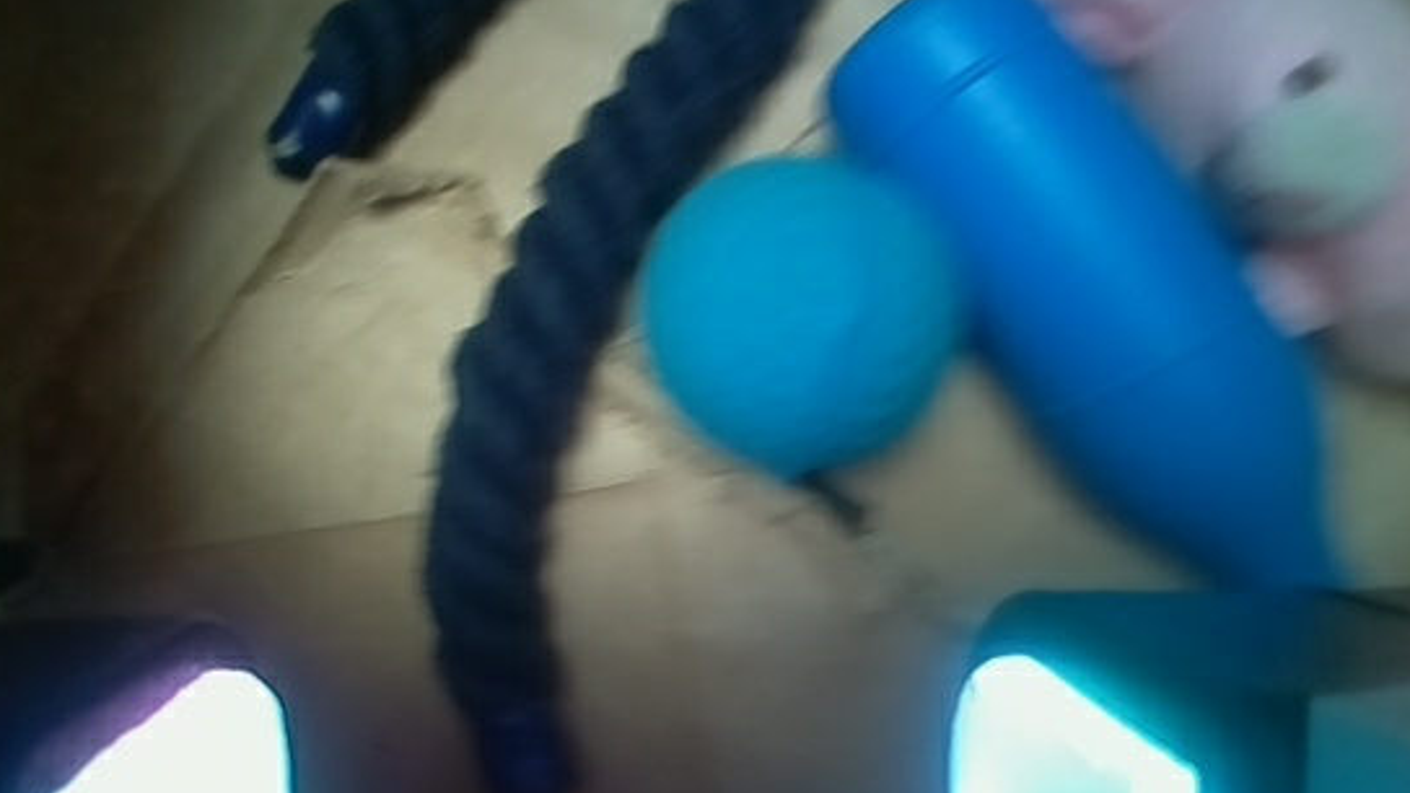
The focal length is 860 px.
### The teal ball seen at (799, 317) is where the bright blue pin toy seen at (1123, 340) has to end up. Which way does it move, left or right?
left

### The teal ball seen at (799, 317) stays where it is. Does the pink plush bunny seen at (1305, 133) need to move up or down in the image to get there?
down

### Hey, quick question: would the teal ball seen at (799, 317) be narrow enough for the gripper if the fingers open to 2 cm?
No.

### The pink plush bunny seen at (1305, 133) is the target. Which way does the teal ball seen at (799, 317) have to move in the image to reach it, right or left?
right

